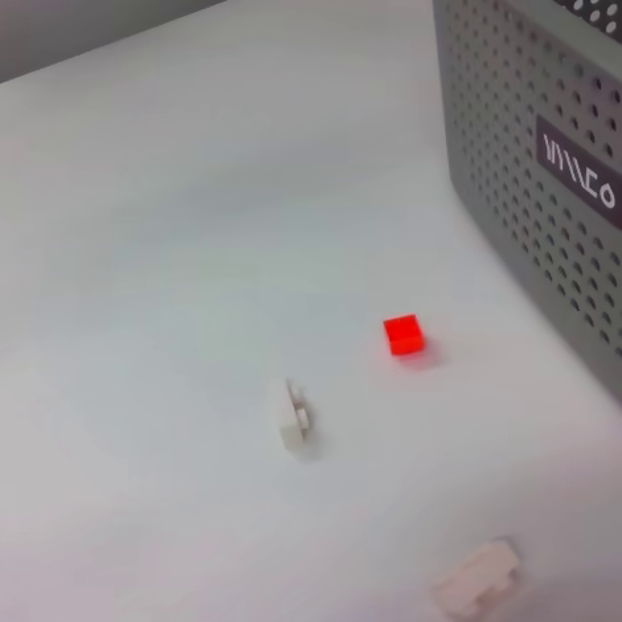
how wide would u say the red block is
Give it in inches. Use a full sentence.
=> Side to side, the width of the red block is about 0.6 inches.
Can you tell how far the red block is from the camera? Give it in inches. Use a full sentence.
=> The camera is separated from the red block by 15.0 inches.
